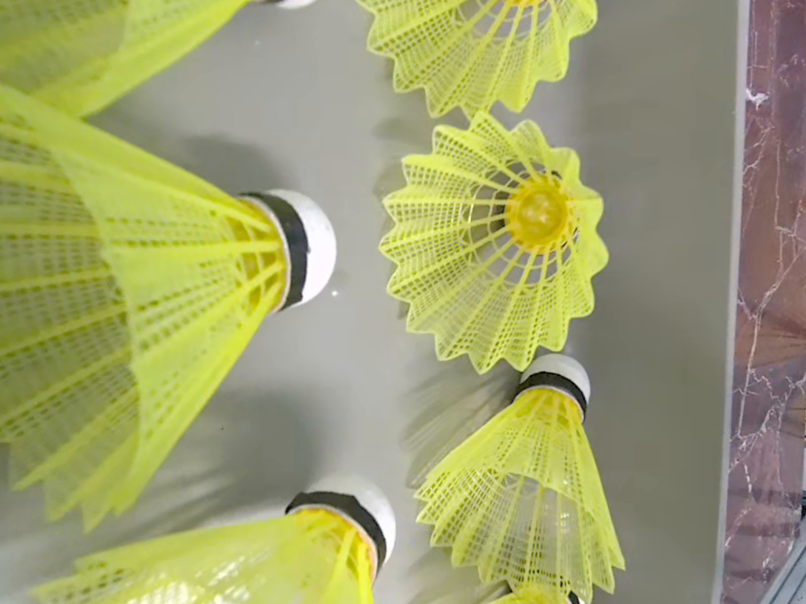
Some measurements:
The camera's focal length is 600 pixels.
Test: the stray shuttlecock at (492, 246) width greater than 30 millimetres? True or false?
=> true
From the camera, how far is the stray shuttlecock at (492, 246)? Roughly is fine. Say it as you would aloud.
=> two hundred four millimetres
